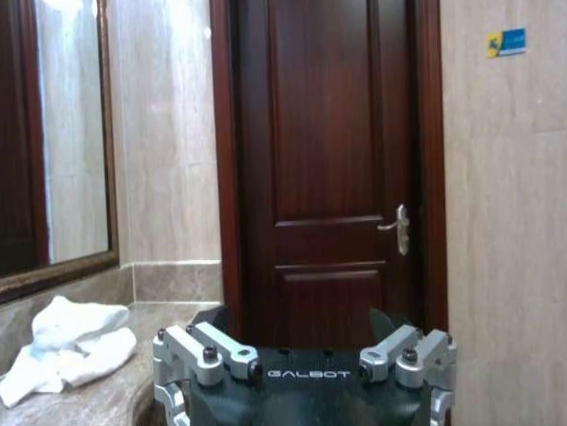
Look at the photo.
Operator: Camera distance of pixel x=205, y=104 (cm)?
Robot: 119.4 centimetres
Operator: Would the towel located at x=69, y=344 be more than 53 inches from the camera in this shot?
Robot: no
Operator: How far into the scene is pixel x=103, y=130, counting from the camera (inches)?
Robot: 42.8 inches
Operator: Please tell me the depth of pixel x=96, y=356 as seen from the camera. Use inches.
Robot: 28.6 inches
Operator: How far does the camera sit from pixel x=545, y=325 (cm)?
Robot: 105.4 centimetres
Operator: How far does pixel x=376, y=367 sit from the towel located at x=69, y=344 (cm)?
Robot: 84.9 centimetres
